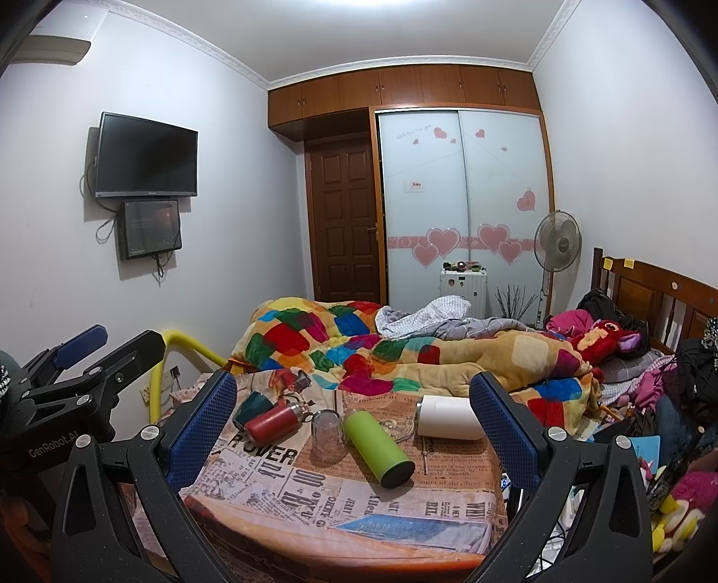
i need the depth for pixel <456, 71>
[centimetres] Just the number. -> 168.7
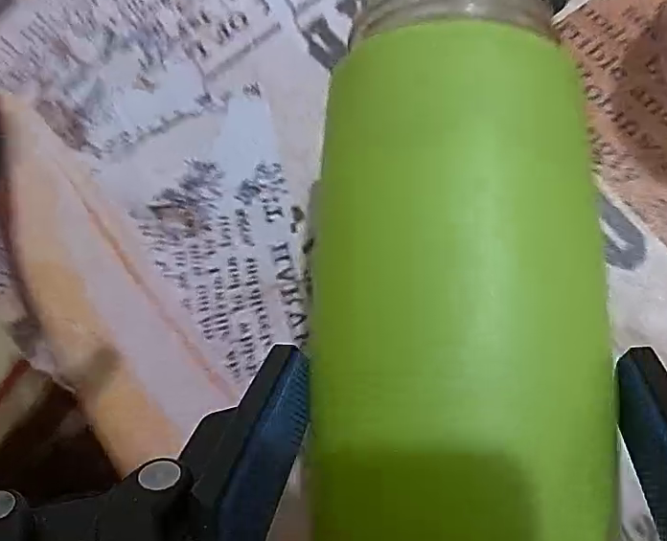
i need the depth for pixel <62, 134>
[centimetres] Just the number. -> 20.6
